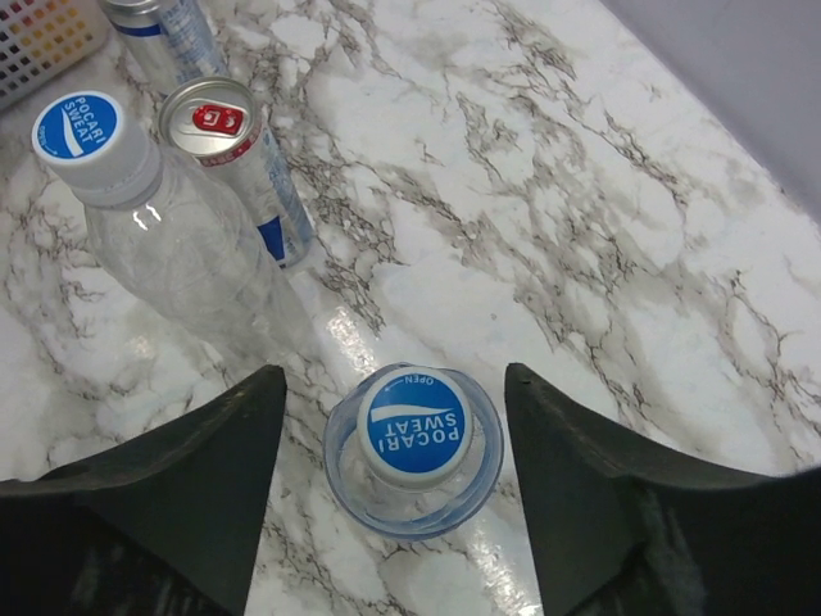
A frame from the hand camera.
From the viewpoint of this photo, the blue label at (81, 122) is 156 millimetres away.
In camera coordinates, the blue-topped cap at (414, 422) has a depth of 126 millimetres.
Relative to the end effector, the blue label at (81, 122) falls on the left.
The arm's lateral step to align the jaws with the blue-topped cap at (414, 422) is 6 millimetres right.
